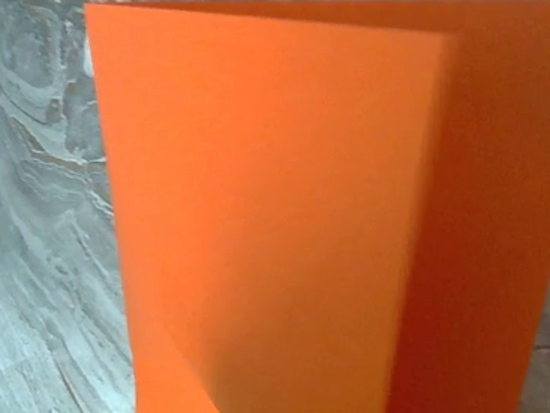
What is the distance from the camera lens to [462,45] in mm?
75

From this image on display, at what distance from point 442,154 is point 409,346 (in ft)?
0.094

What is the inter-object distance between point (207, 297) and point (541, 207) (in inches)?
2.48

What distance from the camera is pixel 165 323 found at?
0.130 m

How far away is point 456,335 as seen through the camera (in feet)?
0.270

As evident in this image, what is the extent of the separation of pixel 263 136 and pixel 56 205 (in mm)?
99

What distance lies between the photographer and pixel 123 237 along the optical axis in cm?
13.9

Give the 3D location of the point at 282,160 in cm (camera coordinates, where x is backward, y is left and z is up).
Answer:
(-9.1, -0.1, 0.7)

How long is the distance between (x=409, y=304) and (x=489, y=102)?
2.9 centimetres

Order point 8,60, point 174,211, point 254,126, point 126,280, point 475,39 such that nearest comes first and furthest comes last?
1. point 475,39
2. point 254,126
3. point 174,211
4. point 126,280
5. point 8,60

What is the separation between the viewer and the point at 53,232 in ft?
0.573

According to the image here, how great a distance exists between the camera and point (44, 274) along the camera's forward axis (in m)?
0.185

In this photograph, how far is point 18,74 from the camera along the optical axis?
172mm

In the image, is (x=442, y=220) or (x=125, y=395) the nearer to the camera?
(x=442, y=220)

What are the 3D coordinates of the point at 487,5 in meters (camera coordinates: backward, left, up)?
(-0.074, -0.025, 0.024)

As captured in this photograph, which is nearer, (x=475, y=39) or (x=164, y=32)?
(x=475, y=39)

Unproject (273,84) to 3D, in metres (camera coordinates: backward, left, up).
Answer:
(-0.091, 0.000, 0.018)

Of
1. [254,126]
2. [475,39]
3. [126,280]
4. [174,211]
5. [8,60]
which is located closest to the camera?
[475,39]

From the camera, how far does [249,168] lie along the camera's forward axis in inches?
3.83

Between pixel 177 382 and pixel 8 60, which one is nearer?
pixel 177 382

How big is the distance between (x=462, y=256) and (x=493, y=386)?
0.019 m

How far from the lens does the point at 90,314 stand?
167 millimetres
